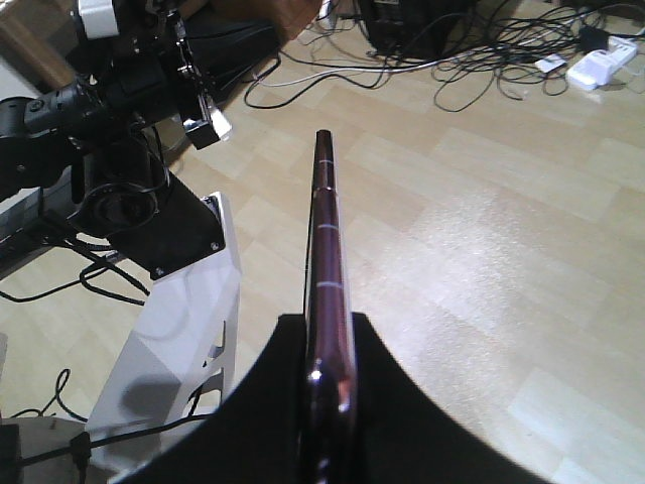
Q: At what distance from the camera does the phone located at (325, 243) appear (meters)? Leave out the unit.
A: 0.129
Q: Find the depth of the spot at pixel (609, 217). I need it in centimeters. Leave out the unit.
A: 122.9
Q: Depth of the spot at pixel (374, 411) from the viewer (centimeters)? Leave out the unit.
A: 8.3
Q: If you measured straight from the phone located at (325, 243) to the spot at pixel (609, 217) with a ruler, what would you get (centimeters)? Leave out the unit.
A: 130.0
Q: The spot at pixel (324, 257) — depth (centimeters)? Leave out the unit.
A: 12.4
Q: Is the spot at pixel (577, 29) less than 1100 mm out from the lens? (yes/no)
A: No.
